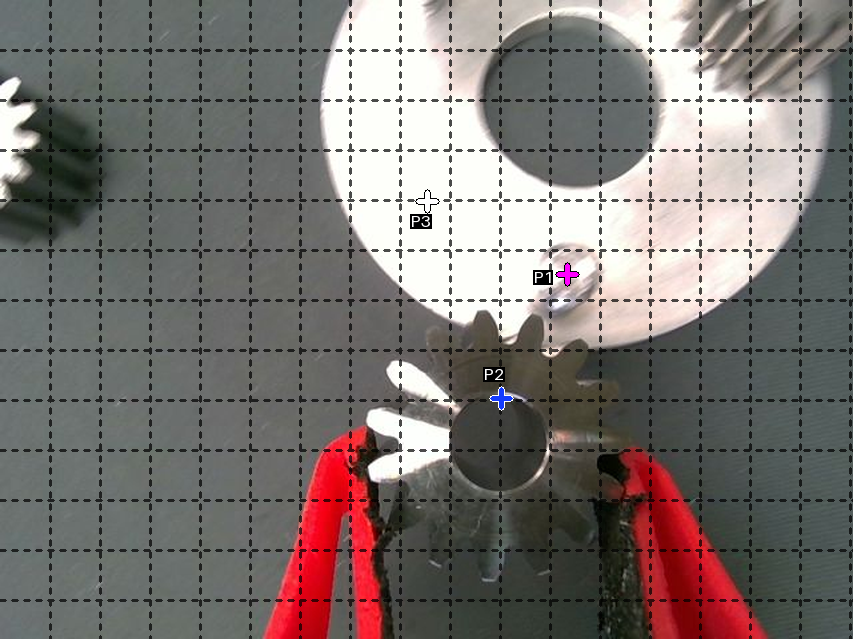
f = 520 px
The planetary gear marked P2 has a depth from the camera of 0.081 m.
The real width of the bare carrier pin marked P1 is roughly 0.016 m.
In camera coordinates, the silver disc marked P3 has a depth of 0.139 m.
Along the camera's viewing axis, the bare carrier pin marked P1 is 0.135 m out.
